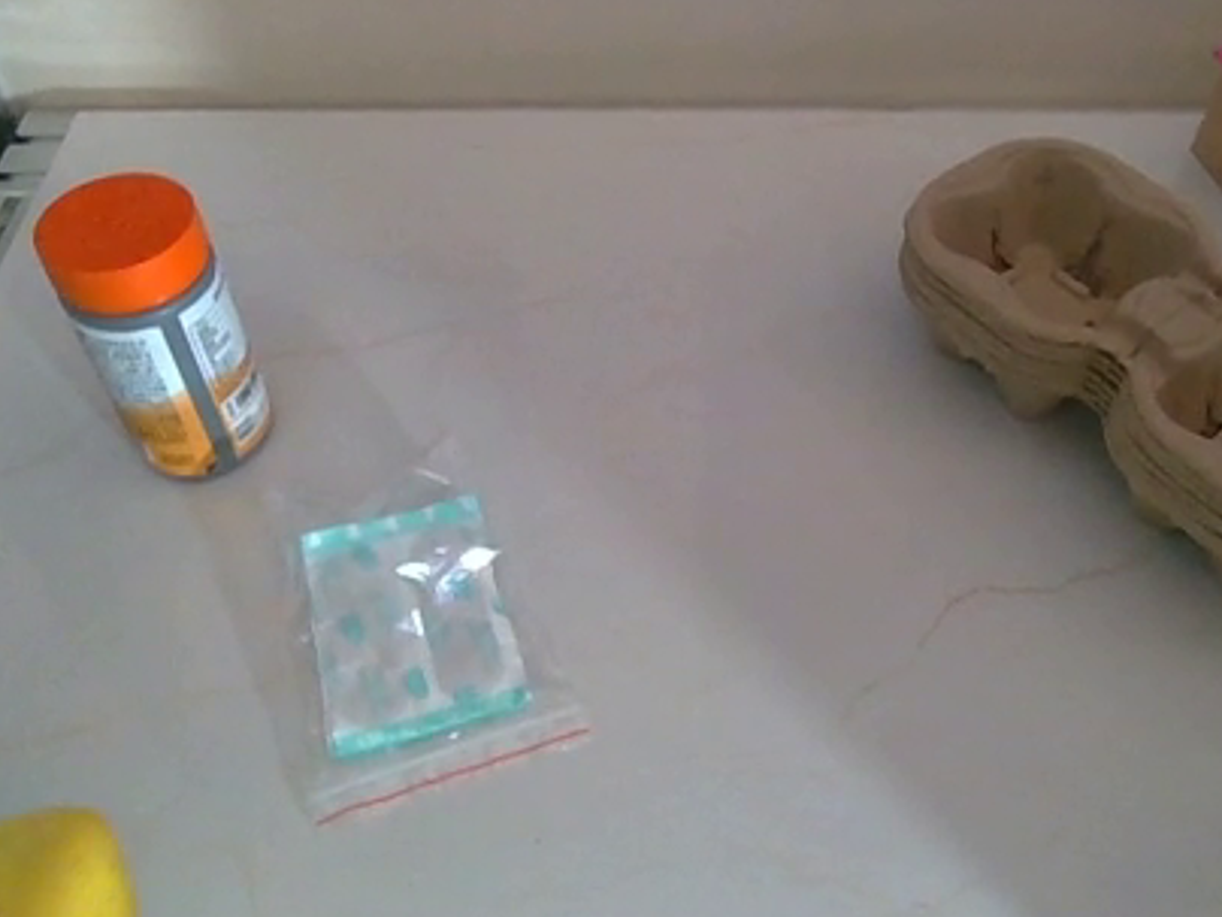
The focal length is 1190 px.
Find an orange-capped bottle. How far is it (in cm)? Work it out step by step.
Location: (158, 322)
Opposite edges: (97, 179), (215, 475)
Size in pixels = √((215 − 97)² + (475 − 179)²) = 319 px
Real size ≈ 11.6 cm
Depth = focal length × real size / size in pixels = 1190 × 11.6 / 319 = 43.3 cm
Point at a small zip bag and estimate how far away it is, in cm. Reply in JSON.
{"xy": [412, 643], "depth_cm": 41.1}
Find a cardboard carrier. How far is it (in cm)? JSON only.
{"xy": [1190, 355], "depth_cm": 42.0}
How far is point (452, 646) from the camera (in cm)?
41.0
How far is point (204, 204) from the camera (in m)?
0.56
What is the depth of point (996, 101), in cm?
65.2
